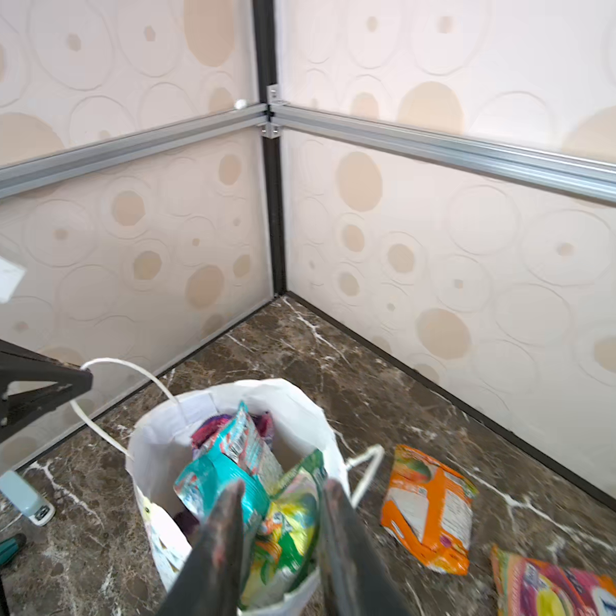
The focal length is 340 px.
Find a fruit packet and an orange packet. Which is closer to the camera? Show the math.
Fruit packet: pixel (540, 589), depth ≈ 43.0 cm
Orange packet: pixel (427, 516), depth ≈ 48.3 cm
Compare the depths: 43.0 < 48.3
Closer: fruit packet
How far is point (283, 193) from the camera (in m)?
0.817
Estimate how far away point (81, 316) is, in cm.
63.2
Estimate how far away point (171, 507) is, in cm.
41.0
